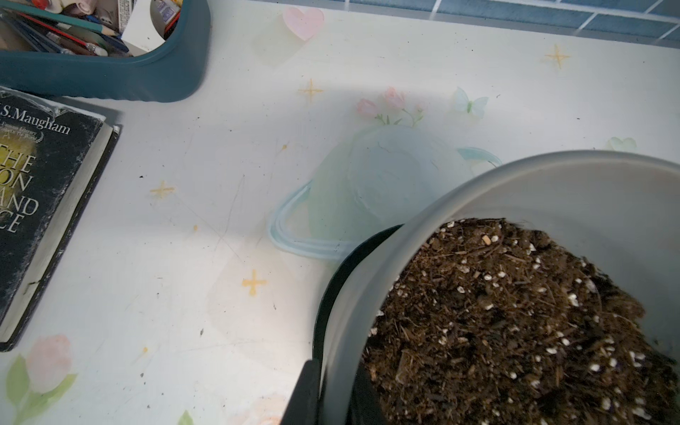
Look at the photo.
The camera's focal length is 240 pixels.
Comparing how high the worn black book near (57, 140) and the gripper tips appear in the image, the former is higher.
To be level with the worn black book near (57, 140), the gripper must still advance 18.2 centimeters.
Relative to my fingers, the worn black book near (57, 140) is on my left.
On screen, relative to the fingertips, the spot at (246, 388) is lower.
